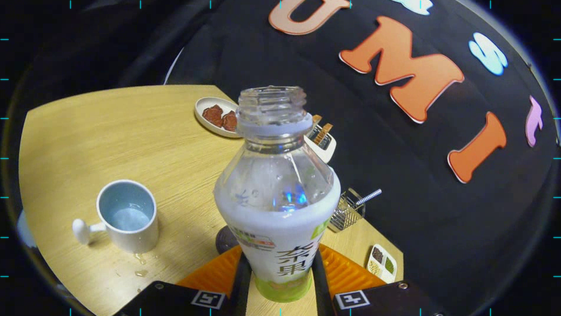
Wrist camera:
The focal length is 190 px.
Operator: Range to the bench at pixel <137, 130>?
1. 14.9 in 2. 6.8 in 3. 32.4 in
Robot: 1.
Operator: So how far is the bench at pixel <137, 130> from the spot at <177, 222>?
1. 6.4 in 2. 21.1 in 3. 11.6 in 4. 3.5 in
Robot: 3.
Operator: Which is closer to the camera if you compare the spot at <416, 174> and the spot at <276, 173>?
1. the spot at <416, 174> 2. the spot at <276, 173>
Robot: 2.
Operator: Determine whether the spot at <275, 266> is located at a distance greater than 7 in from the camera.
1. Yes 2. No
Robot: 2.
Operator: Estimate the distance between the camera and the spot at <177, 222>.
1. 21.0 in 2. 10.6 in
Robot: 2.
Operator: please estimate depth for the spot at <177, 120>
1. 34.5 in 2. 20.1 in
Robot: 2.
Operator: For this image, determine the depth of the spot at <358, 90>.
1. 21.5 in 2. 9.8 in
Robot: 1.
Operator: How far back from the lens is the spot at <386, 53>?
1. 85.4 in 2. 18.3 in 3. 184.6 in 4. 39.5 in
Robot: 2.
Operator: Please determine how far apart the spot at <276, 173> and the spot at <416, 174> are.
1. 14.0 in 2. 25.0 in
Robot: 2.
